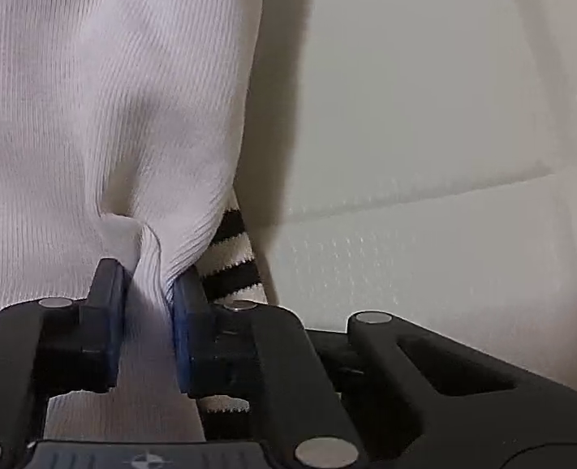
The camera depth at the small white garment near 2,77 is 13.9 centimetres.
In the depth comparison of the spot at 566,381 and the spot at 259,39, the closer one is the spot at 566,381.
The distance between the lens and the spot at 348,255 is 17.9 centimetres.
In camera coordinates, the spot at 437,414 has a depth of 7.1 centimetres.
The actual distance between the small white garment near 2,77 and the spot at 109,8 is close to 3.3 centimetres.
